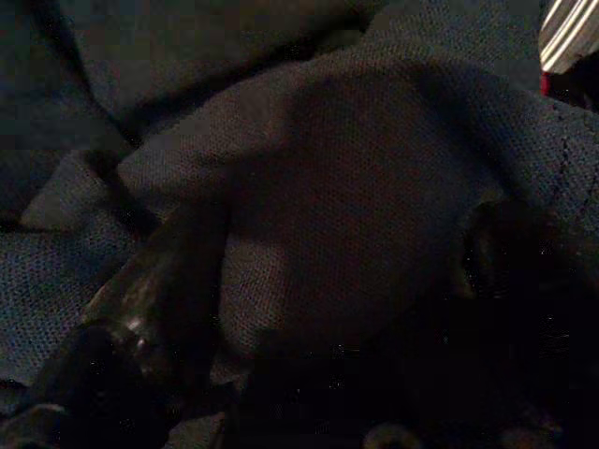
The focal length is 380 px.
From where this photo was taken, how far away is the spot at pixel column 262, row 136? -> 0.081 m
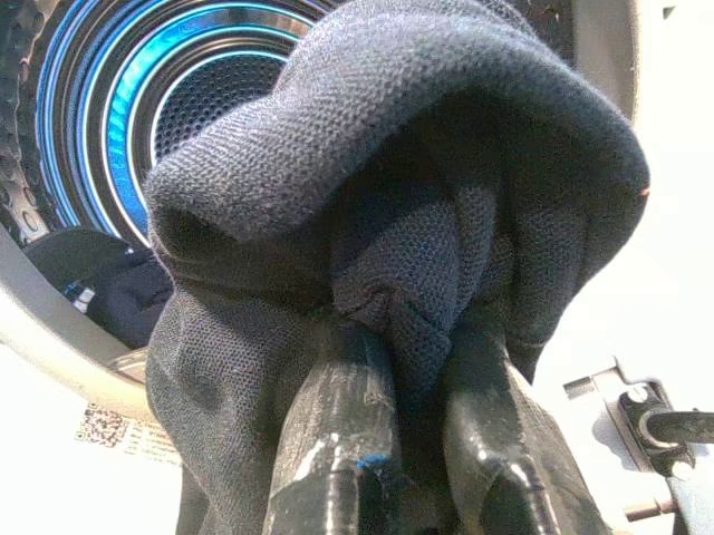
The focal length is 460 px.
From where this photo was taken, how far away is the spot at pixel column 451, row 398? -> 0.066 m
